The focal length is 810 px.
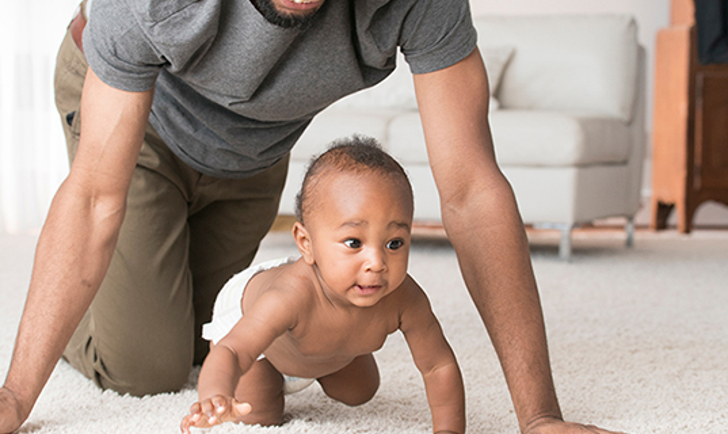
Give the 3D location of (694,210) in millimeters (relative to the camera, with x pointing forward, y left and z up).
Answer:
(3656, -1475, 27)

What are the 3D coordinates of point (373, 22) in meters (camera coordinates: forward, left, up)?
(1.07, -0.01, 0.26)

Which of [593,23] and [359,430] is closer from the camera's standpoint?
[359,430]

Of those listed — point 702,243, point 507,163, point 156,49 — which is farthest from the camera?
point 702,243

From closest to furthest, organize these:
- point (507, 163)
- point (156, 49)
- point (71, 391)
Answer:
point (156, 49)
point (71, 391)
point (507, 163)

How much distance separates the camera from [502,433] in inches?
43.3

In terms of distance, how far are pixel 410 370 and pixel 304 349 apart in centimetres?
43

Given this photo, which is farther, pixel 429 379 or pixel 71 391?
pixel 71 391

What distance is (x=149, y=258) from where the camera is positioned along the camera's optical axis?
135 centimetres

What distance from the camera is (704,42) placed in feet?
11.7

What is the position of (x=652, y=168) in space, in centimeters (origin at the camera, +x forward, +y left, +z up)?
(411, -145, 24)

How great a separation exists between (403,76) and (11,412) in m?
2.46

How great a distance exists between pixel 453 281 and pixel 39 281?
60.1 inches

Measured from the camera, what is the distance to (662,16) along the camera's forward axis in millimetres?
4256

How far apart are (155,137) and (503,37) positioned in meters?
2.29

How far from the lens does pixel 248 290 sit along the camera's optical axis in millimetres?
1112

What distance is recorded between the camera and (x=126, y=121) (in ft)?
3.42

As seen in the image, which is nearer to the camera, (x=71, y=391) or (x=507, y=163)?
(x=71, y=391)

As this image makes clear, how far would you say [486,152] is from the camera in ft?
3.59

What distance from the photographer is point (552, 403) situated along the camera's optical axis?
1008 mm

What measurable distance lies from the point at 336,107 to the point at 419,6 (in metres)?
2.17

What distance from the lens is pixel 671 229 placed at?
12.9ft

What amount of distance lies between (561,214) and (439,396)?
6.01ft
